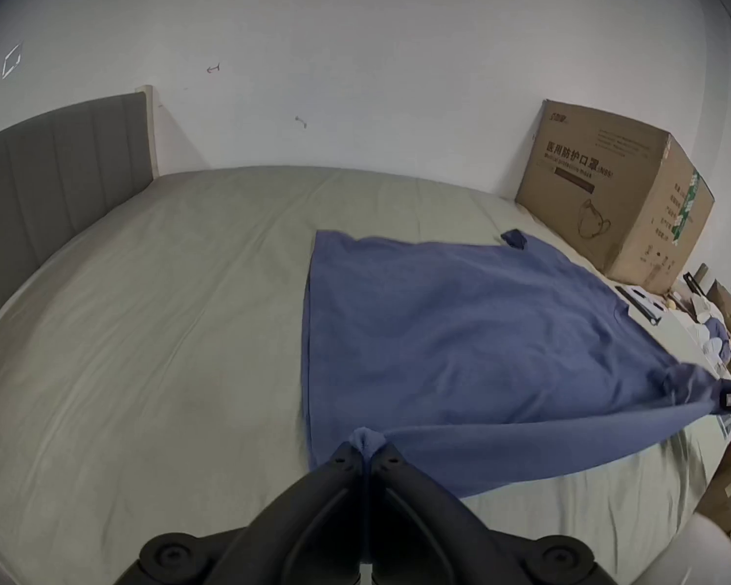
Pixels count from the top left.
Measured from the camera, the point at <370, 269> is 0.391 metres away.
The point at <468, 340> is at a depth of 0.287 metres.
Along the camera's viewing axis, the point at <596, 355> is 0.293 metres out.
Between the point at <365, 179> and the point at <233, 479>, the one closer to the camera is the point at <233, 479>.
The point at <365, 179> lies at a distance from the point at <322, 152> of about 0.244 metres.
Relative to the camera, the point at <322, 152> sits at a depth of 0.945 metres.
